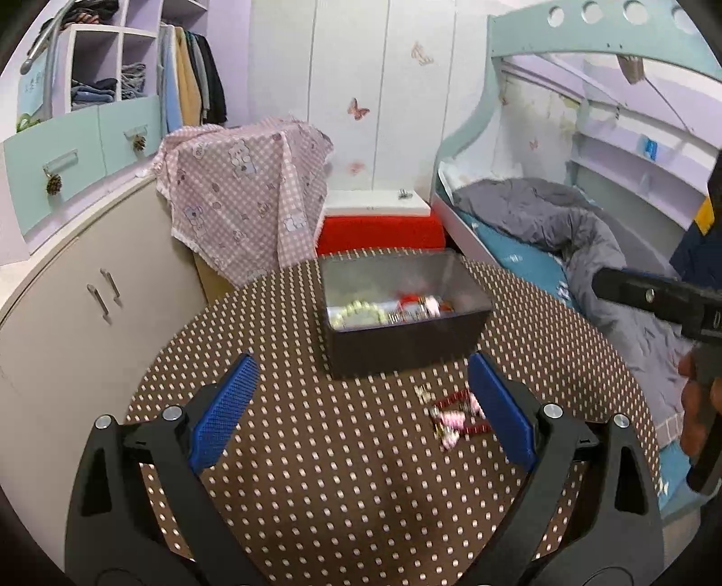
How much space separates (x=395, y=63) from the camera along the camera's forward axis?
3.923 ft

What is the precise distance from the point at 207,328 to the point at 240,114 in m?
1.40

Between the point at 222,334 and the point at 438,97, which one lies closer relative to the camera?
the point at 222,334

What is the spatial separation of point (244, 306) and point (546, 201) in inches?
59.96

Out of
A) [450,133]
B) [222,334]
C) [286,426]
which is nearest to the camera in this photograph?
[286,426]

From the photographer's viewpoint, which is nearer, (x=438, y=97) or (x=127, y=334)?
(x=127, y=334)

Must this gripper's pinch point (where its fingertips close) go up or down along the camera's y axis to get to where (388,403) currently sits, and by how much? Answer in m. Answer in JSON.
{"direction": "down", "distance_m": 0.070}

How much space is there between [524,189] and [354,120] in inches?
40.03

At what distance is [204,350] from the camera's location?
0.25 m

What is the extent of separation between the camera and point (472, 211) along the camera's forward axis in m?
1.27

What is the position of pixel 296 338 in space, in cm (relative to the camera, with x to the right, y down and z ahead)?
(-6.6, 6.0, 27.1)

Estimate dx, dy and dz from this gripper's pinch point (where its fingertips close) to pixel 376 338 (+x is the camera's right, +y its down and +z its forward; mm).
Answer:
(11, 10, 78)

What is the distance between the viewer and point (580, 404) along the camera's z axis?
19.7 centimetres

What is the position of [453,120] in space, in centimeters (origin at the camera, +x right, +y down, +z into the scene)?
(54.6, -95.1, 141.4)

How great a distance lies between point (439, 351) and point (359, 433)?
0.330ft

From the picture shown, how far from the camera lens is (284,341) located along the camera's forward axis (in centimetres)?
26.8

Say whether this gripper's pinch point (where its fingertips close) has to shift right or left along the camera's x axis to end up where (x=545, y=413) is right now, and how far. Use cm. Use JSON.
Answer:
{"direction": "right", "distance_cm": 5.5}

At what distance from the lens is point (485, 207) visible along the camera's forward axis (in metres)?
1.24

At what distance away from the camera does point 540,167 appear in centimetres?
159.2

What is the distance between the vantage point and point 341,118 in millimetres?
1374

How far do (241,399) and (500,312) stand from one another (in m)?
0.31

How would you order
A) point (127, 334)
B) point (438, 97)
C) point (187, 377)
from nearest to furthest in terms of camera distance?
point (187, 377) → point (127, 334) → point (438, 97)

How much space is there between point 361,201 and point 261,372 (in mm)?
1337

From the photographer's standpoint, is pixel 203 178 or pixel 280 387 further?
pixel 203 178

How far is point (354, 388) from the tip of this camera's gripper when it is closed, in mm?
115

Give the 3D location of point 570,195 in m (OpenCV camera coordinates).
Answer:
(1.209, -0.487, 1.241)

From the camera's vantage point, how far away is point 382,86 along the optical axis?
4.199 feet
